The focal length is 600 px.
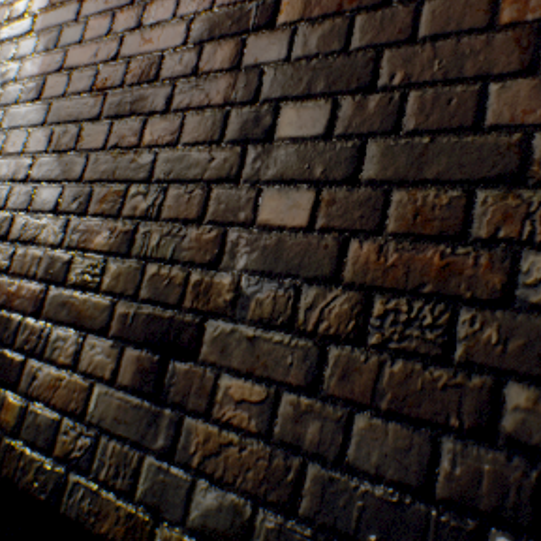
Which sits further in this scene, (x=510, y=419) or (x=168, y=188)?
(x=168, y=188)

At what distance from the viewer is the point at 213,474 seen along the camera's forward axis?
46.2 inches

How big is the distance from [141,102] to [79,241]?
0.40 meters

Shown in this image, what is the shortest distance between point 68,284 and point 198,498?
706mm

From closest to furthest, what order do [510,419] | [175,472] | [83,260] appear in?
[510,419] < [175,472] < [83,260]

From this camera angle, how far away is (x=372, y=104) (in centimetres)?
108

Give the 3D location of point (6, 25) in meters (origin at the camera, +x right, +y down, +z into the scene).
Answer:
(-1.01, -0.96, 2.36)

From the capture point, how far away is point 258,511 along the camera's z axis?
3.57ft

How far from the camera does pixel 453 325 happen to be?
904 mm

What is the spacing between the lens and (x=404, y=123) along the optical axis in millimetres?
1028

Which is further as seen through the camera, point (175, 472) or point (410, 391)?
point (175, 472)

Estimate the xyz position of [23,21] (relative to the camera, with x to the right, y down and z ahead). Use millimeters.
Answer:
(-912, -937, 2261)

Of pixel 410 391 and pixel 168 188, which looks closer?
pixel 410 391

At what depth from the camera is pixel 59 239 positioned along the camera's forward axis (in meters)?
1.73

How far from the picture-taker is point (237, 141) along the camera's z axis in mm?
1322

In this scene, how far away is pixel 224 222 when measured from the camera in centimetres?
130

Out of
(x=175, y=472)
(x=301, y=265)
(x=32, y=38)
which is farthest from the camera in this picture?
(x=32, y=38)

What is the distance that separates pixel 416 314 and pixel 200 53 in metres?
0.91

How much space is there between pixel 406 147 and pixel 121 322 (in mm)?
791

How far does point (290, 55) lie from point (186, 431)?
79 centimetres

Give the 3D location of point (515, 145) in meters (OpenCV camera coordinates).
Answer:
(0.38, -0.19, 0.88)

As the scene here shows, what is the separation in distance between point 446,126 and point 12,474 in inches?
51.4

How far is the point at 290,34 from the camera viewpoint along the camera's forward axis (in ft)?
4.18
